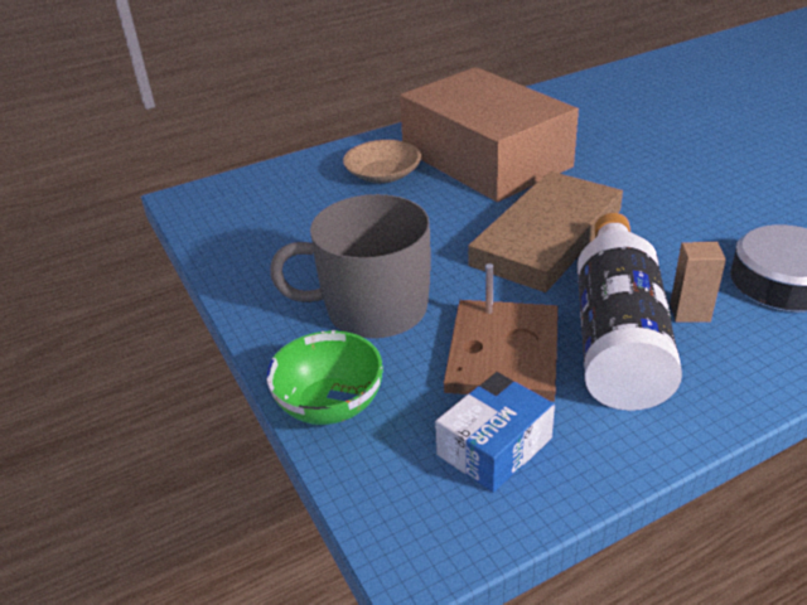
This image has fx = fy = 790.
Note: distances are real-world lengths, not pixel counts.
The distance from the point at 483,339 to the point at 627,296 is 11.6 cm.
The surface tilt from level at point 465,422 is 0 degrees.
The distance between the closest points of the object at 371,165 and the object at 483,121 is 0.9 cm.
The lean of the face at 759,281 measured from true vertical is 1 degree.
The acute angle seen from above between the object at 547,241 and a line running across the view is 55 degrees.
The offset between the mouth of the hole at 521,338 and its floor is 0.4 cm.
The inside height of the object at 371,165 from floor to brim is 1.6 cm.
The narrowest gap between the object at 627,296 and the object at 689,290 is 1.3 cm.
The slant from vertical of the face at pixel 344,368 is 45 degrees.
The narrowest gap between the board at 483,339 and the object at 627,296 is 2.0 cm.
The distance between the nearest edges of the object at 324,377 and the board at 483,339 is 4.7 cm.
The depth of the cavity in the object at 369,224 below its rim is 7.7 cm.
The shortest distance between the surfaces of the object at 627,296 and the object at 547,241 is 1.1 cm.
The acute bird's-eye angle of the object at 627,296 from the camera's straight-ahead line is 10 degrees.
